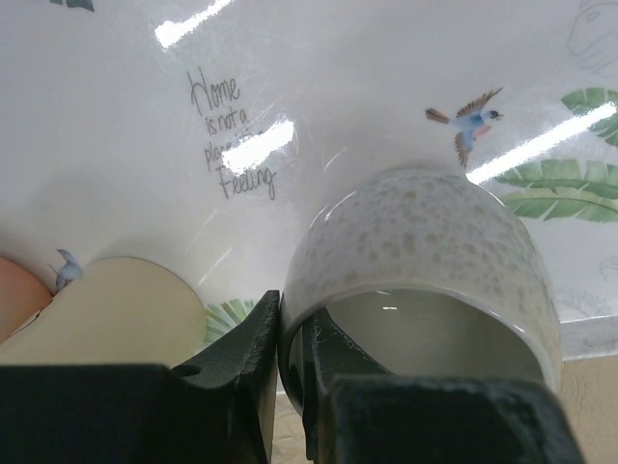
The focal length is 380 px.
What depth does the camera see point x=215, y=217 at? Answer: Roughly 0.189 m.
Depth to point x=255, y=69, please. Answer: The depth is 0.158 m.
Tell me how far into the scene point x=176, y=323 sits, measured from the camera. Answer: Roughly 0.191 m.
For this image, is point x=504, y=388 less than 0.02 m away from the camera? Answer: no
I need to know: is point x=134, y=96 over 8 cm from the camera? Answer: yes
